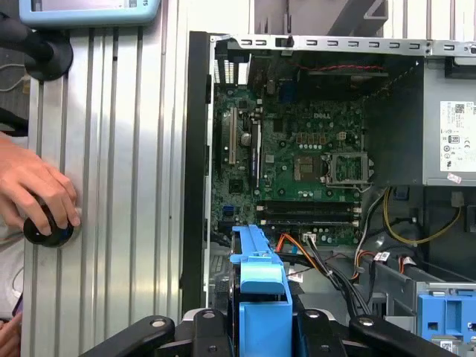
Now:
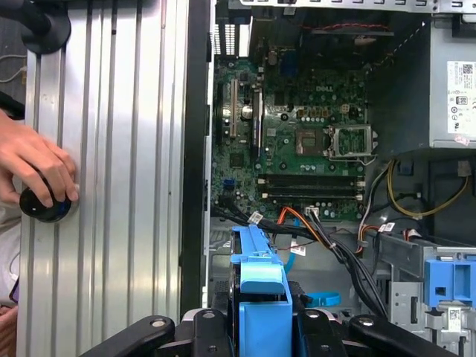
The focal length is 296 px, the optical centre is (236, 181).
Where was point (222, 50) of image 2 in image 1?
[221, 79]
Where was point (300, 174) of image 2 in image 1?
[297, 200]
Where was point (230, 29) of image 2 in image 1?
[230, 62]
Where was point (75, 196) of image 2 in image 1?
[77, 221]
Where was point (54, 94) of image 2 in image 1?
[57, 121]
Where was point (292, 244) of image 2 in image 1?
[290, 271]
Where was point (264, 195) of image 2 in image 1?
[262, 222]
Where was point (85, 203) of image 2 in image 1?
[87, 227]
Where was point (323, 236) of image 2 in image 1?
[320, 264]
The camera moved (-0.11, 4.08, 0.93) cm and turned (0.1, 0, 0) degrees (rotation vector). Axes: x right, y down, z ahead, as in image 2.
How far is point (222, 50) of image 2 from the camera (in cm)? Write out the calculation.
In image 1: (221, 79)
Lens distortion: small
With the camera's turn undone = (221, 79) rotated by (-0.1, 0, 0) degrees = (221, 80)
Parallax in y = 80 - 50 = 30 px
Pixels from centre = 80 - 181 = -101 px
Depth = (focal length × move down - pixels from centre × move ahead) / parallax = (296 × 4.08 - (-101) × 0.93) / 30 = (1207.68 - (-93.93)) / 30 = 1301.61 / 30 = 43.4 cm
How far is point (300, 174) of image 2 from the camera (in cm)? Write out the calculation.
In image 1: (297, 200)
Lens distortion: small
With the camera's turn undone = (297, 200) rotated by (-0.1, 0, 0) degrees = (297, 201)
Parallax in y = 201 - 174 = 27 px
Pixels from centre = 201 - 181 = 20 px
Depth = (focal length × move down - pixels from centre × move ahead) / parallax = (296 × 4.08 - 20 × 0.93) / 27 = (1207.68 - 18.6) / 27 = 1189.08 / 27 = 44.0 cm
